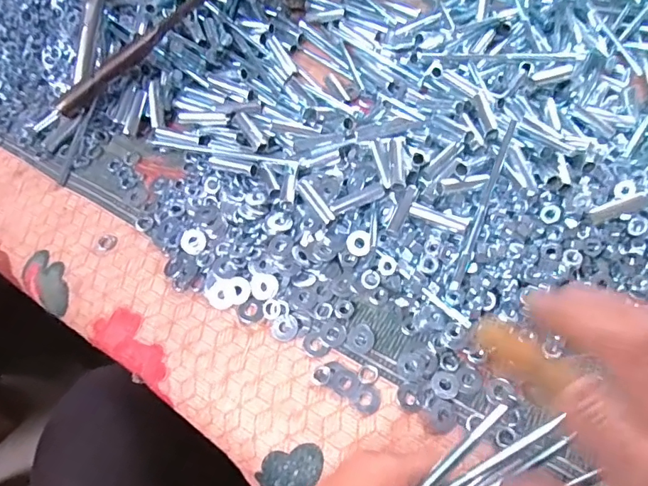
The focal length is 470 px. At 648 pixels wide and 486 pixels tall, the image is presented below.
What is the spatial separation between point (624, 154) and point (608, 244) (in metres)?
0.090

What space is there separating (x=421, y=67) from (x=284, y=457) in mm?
355

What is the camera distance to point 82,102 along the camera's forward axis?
44.8cm

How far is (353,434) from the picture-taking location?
0.980ft

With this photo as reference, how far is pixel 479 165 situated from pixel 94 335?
0.320m

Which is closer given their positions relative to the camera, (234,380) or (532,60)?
(234,380)

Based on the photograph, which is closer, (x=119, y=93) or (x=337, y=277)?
(x=337, y=277)

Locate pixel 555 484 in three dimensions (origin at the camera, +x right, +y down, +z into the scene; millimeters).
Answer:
(96, 100, 190)

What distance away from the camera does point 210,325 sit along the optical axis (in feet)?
1.130

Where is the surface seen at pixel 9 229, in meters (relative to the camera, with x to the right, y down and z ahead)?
(-0.254, -0.011, 0.405)

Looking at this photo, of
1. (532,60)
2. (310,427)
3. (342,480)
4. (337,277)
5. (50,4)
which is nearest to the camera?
(342,480)

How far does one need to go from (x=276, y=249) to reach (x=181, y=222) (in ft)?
0.271

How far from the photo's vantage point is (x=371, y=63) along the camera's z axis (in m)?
0.465

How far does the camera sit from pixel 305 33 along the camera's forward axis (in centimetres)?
49.7

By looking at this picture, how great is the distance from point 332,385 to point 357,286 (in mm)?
74

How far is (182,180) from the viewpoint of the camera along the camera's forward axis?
0.411 m

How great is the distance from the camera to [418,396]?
30.9cm

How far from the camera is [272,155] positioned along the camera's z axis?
0.409m

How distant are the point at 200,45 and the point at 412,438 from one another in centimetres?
39.6

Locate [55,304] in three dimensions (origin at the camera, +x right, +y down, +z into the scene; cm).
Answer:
(-20.6, 4.7, 38.1)

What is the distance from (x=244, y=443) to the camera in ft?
1.017

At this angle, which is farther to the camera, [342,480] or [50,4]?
[50,4]

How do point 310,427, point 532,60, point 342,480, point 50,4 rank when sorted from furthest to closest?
point 50,4
point 532,60
point 310,427
point 342,480
